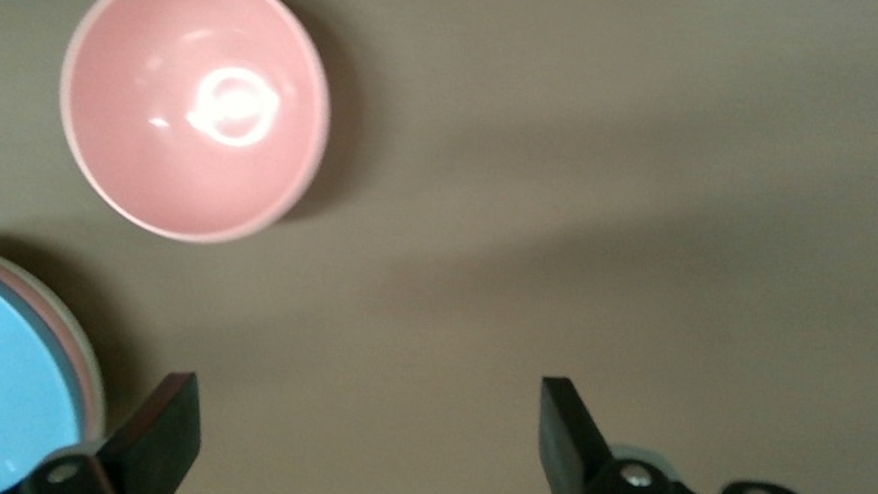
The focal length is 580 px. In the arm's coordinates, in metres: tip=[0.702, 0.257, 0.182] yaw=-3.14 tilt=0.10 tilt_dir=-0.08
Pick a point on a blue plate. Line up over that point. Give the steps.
Blue plate: at (5, 388)
Going straight down, the gripper lands at: (422, 248)
Offset right in the picture ≈ -0.256 m
Offset up in the picture ≈ -0.086 m
Picture right, in the arm's axes = (cos(yaw), sin(yaw)) = (cos(-3.14), sin(-3.14)) = (-1.000, -0.002)
Picture up, in the arm's axes = (-sin(yaw), cos(yaw)) = (0.002, -1.000)
Move = offset right × picture right + offset up × picture up = -0.256 × (-1.000, -0.002) + (-0.086) × (0.002, -1.000) = (0.256, 0.087) m
New position = tip + move = (0.702, 0.257) + (0.256, 0.087) = (0.958, 0.344) m
Distance to move = √(0.256² + 0.087²) = 0.270 m
Lined up already (within 0.02 m)? 0.270 ≥ 0.02, so no
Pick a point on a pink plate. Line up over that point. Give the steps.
Pink plate: at (194, 101)
Going straight down, the gripper lands at: (422, 248)
Offset right in the picture ≈ -0.129 m
Offset up in the picture ≈ 0.087 m
Picture right, in the arm's axes = (cos(yaw), sin(yaw)) = (cos(-3.14), sin(-3.14)) = (-1.000, -0.002)
Picture up, in the arm's axes = (-sin(yaw), cos(yaw)) = (0.002, -1.000)
Move = offset right × picture right + offset up × picture up = -0.129 × (-1.000, -0.002) + 0.087 × (0.002, -1.000) = (0.129, -0.087) m
New position = tip + move = (0.702, 0.257) + (0.129, -0.087) = (0.831, 0.170) m
Distance to move = √(0.129² + (-0.087)²) = 0.156 m
Lined up already (within 0.02 m)? 0.156 ≥ 0.02, so no
